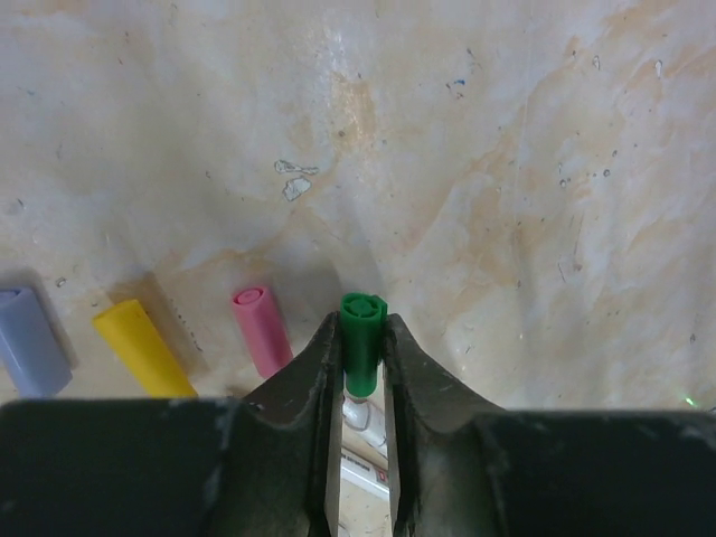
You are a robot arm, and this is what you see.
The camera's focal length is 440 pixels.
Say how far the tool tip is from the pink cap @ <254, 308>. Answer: approx. 0.039 meters
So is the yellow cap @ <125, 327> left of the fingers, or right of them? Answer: left
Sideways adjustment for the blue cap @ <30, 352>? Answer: left 0.087 meters
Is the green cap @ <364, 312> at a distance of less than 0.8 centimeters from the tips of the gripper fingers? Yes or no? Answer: no
